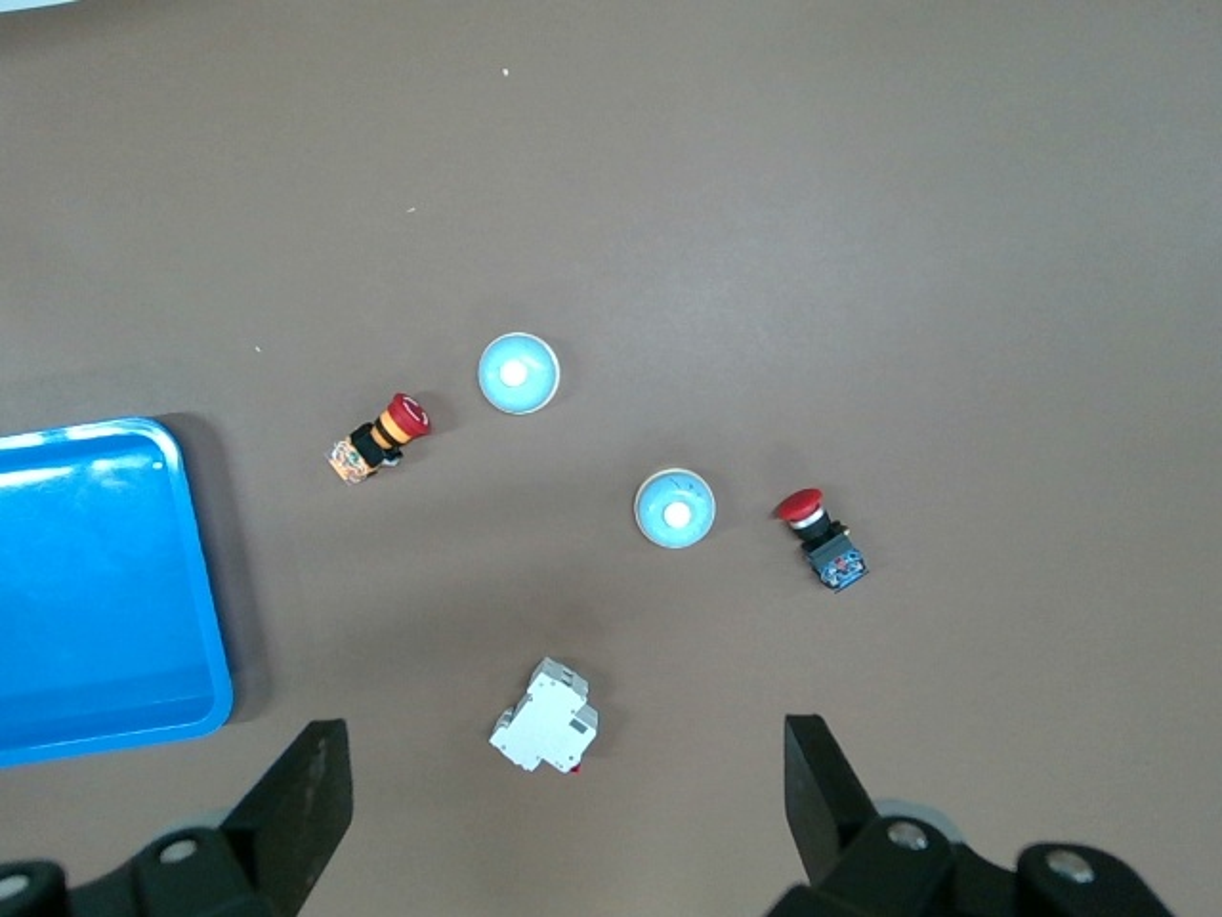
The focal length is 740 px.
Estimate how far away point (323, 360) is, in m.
0.589
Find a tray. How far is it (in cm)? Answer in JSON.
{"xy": [111, 648], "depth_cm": 61.5}
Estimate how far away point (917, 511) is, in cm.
59.5
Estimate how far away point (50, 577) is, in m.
0.609
